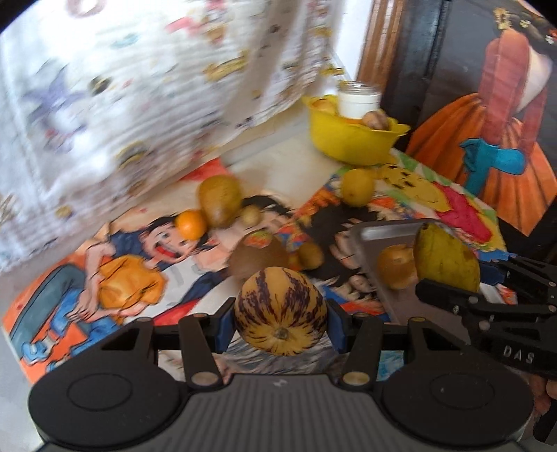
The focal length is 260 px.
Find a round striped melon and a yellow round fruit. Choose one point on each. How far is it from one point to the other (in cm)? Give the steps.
Round striped melon: pixel (279, 309), depth: about 12.2 cm
Yellow round fruit: pixel (358, 182), depth: about 34.5 cm
Difference across the image: about 16.0 cm
Depth difference = 34.5 - 12.2 = 22.3 cm
Straight-line distance = sqrt(difference across the image^2 + depth difference^2) = sqrt(16.0^2 + 22.3^2) = 27.4 cm
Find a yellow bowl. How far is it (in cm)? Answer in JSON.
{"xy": [357, 145], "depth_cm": 42.1}
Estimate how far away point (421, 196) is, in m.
0.449
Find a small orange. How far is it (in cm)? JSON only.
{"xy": [190, 222], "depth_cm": 26.1}
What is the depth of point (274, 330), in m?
0.124
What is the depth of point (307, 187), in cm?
39.4
